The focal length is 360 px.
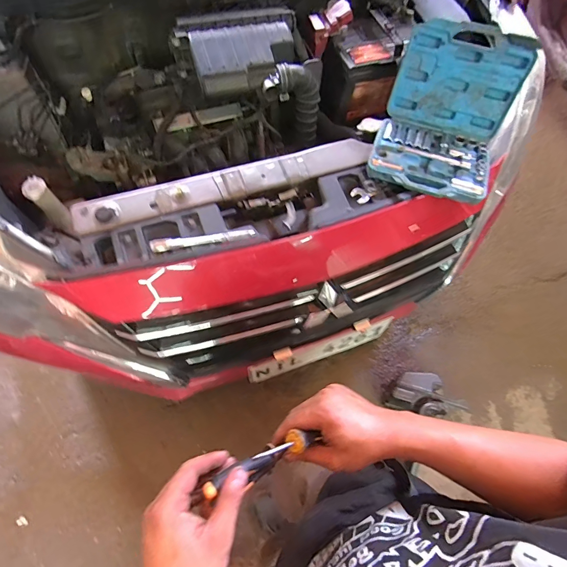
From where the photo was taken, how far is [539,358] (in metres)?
1.48

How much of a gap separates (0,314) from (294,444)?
67.9cm

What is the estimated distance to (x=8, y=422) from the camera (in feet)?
4.02

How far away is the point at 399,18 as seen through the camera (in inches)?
37.31

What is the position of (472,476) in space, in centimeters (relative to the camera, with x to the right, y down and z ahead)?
(19.3, 19.7, 36.7)

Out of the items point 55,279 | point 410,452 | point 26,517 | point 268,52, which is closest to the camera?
point 410,452

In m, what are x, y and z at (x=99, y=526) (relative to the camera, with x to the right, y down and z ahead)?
(-0.568, 0.752, 1.114)

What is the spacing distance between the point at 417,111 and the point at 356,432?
718 mm

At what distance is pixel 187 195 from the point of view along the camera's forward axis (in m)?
0.72

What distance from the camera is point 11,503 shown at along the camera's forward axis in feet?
3.75

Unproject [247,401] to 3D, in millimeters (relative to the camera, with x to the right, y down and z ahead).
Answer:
(-133, 436, 1327)

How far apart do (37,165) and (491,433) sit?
109.4 cm

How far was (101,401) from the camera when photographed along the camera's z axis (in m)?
1.25

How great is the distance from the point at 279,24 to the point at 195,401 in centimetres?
115.1

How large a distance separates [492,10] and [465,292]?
0.96 metres

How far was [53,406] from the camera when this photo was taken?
124.1 centimetres

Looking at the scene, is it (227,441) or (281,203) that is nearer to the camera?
(281,203)

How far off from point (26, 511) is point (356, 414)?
129.7cm

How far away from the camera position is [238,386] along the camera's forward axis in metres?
1.33

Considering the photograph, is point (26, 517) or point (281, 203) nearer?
point (281, 203)

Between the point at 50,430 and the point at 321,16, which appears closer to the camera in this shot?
the point at 321,16

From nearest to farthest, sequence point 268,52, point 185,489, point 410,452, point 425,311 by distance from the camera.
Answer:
point 185,489 → point 410,452 → point 268,52 → point 425,311

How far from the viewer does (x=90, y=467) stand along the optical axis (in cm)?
117.9
